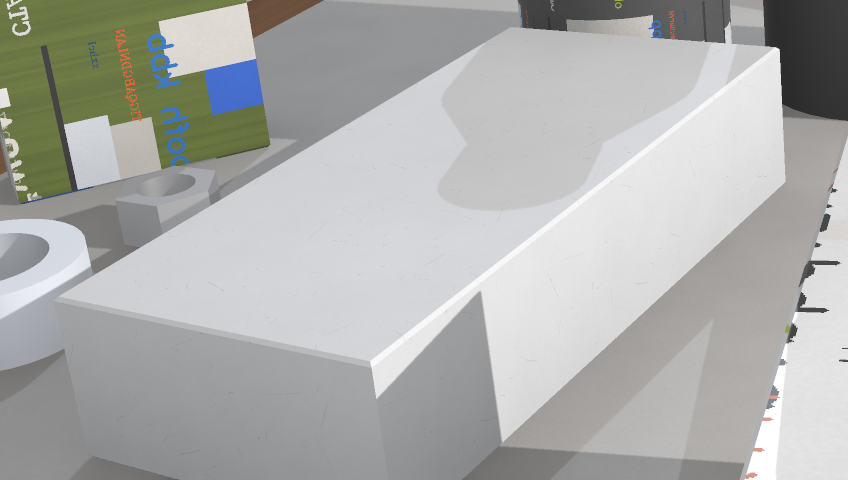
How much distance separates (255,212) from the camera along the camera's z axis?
39.7 cm

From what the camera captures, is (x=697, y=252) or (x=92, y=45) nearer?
(x=697, y=252)

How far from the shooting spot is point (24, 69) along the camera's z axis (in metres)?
0.514

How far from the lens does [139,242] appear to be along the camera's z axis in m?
0.486

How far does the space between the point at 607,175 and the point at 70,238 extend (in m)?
0.142

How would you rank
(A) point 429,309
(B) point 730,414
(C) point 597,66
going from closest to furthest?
(A) point 429,309, (B) point 730,414, (C) point 597,66

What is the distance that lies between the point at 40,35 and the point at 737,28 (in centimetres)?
23.2

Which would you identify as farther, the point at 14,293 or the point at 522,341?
the point at 14,293

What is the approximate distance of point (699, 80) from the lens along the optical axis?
17.35 inches

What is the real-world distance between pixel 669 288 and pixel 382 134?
78 millimetres

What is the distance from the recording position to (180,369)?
0.354m

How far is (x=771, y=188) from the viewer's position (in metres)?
0.465

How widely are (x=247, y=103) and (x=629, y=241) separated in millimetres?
176

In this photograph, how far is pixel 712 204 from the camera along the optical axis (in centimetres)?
43.6

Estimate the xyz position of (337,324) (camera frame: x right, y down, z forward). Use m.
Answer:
(-0.016, 0.016, 0.340)

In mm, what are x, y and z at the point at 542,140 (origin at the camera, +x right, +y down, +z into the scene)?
(28, -23, 416)

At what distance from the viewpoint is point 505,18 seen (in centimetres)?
64.1
